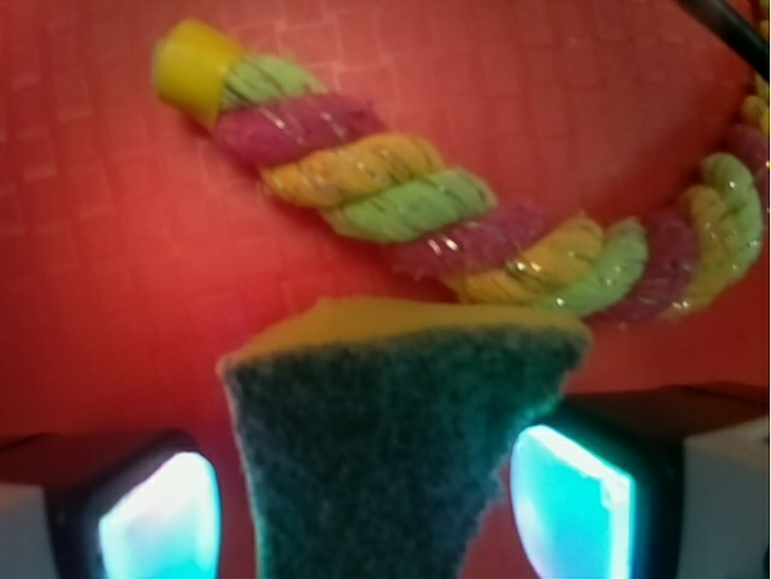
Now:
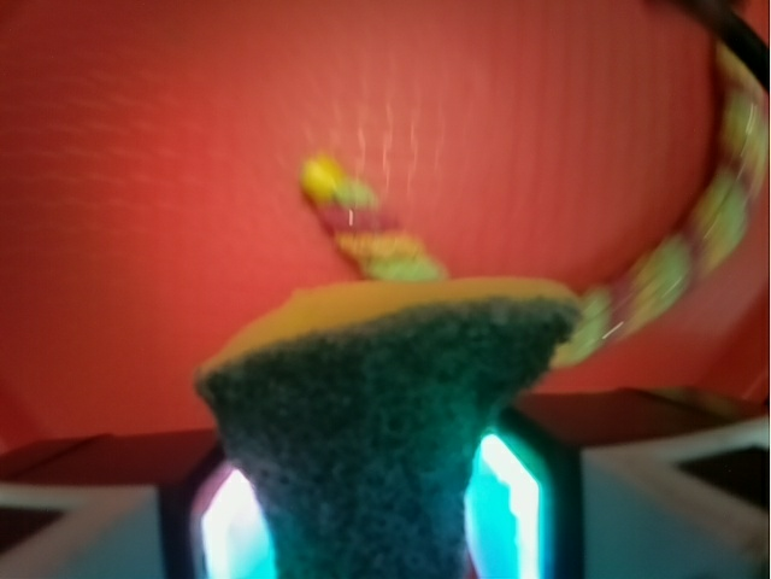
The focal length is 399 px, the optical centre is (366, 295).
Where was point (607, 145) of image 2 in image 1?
out of view
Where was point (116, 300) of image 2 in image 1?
out of view
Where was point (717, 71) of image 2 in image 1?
out of view
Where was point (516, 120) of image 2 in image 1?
out of view
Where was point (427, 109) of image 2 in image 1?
out of view
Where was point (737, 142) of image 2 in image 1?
out of view
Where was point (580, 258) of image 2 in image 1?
[685, 115]
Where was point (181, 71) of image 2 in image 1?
out of view
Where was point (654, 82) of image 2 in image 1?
out of view
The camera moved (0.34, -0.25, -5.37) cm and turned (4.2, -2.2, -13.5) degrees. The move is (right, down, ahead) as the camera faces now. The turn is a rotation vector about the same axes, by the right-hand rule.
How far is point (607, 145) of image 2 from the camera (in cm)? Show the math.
Match in image 1: out of view, so can't triangulate
Depth by eye ≈ 12.1 cm
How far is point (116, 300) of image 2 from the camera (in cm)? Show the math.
Match in image 1: out of view, so can't triangulate
Depth by eye ≈ 12.0 cm
